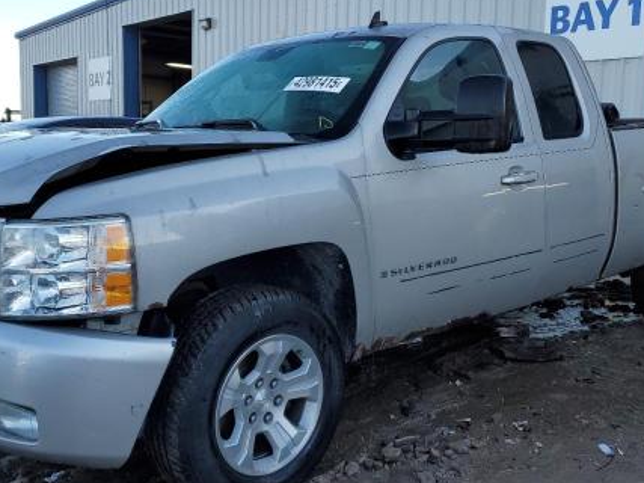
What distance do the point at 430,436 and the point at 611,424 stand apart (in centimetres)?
98

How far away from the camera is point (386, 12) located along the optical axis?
38.7ft

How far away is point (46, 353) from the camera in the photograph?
91.4 inches

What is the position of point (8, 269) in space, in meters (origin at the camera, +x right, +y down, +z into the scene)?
(-1.02, 0.09, 2.41)

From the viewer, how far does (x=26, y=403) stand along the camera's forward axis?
2.35 metres

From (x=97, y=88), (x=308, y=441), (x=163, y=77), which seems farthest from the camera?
(x=163, y=77)

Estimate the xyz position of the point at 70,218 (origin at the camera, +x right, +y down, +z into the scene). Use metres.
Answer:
(-0.81, -0.08, 2.39)

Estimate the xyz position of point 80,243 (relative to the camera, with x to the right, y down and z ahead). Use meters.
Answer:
(-0.78, 0.01, 2.39)

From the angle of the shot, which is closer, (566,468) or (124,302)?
(124,302)

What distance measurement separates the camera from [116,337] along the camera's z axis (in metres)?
2.43

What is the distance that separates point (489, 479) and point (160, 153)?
1.93 m

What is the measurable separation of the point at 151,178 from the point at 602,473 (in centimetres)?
231

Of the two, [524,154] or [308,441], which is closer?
[308,441]

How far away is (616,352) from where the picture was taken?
506 cm

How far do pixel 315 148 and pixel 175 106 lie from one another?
4.88 feet

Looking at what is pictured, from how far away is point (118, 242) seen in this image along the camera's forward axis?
2.42 metres

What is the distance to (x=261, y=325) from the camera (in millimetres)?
2753

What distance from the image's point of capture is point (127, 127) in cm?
360

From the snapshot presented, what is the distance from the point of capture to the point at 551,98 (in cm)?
446

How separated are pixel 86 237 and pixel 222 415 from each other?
2.75ft

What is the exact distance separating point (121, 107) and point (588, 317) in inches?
611

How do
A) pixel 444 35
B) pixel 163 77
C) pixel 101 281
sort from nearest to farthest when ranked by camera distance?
pixel 101 281, pixel 444 35, pixel 163 77

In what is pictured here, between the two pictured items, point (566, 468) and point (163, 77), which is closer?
point (566, 468)
